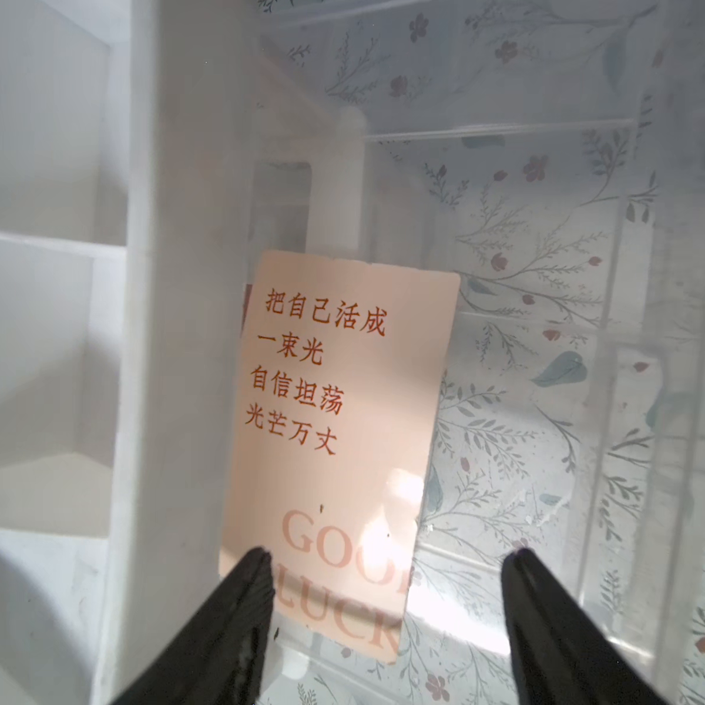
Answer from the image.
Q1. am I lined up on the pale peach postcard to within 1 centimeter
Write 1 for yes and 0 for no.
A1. 0

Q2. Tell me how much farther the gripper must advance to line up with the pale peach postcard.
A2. About 6.2 centimeters.

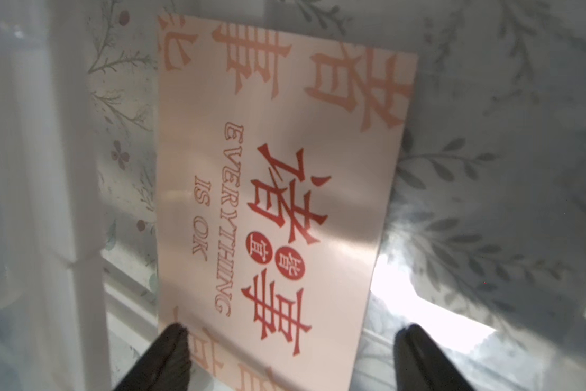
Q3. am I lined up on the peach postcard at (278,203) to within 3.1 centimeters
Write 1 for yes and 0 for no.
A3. 1

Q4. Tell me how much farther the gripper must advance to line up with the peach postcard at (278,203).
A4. About 4.4 centimeters.

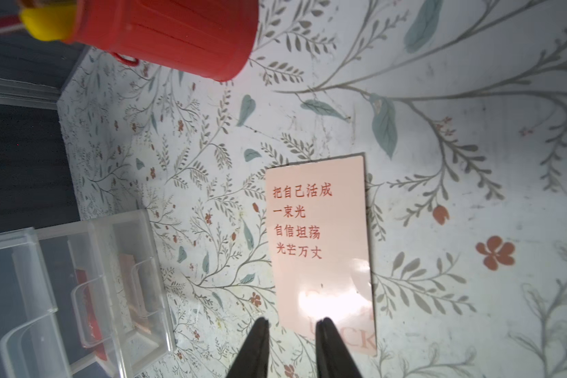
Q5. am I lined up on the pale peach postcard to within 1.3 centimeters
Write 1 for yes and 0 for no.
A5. 0

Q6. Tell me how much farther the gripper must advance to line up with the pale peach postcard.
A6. About 8.5 centimeters.

